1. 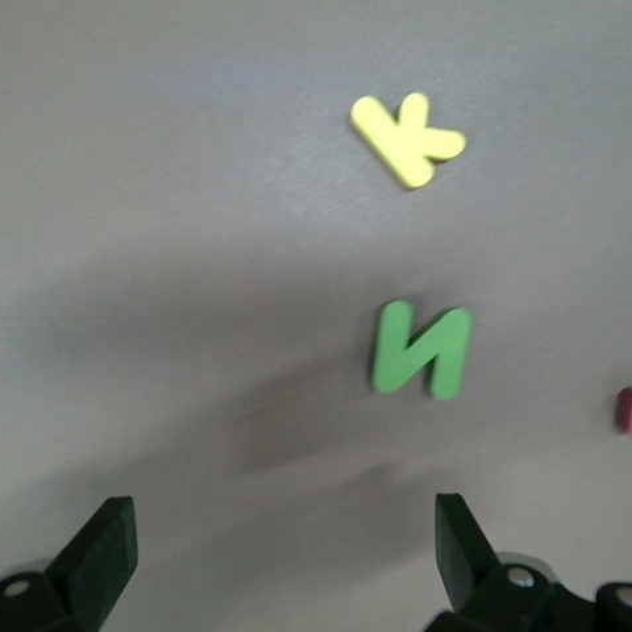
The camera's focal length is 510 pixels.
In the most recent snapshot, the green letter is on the right.
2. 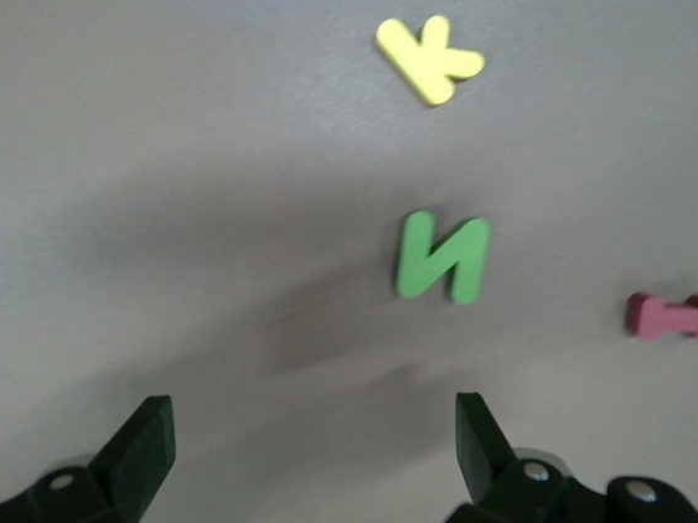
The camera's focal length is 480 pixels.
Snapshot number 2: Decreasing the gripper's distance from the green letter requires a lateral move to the right.
